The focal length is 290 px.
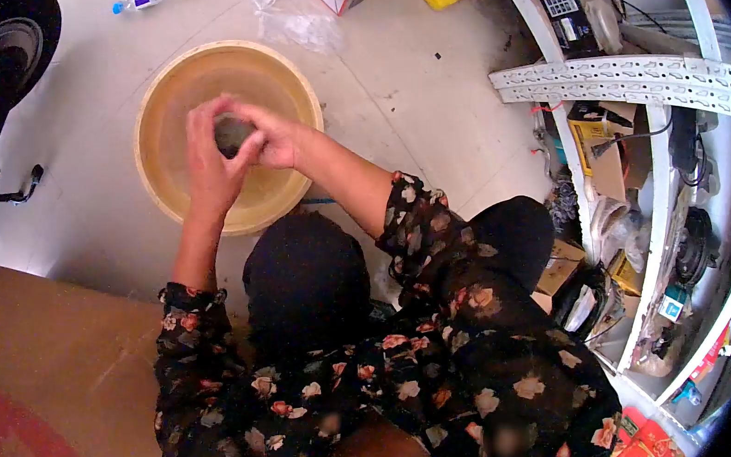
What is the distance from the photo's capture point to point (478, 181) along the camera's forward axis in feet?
2.671

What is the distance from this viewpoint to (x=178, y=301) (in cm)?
29.5

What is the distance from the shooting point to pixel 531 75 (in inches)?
22.54

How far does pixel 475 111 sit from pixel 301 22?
1.749 ft

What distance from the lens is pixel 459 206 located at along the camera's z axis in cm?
82.0

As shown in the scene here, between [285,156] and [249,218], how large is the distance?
0.752 feet

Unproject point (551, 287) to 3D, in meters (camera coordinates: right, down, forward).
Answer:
(0.630, 0.206, 0.794)

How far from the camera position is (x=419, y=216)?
313mm

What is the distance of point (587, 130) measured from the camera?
536 millimetres

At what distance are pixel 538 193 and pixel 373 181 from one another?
856mm

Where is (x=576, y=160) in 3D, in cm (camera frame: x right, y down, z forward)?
(61.6, -17.9, 63.8)

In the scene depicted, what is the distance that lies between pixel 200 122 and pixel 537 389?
0.406 m

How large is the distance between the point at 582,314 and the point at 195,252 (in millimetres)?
1125

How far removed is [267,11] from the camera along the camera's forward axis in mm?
479

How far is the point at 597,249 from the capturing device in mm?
806

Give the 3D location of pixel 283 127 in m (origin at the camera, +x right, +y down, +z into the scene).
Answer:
(-0.100, -0.124, 0.325)

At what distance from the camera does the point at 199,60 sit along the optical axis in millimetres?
381
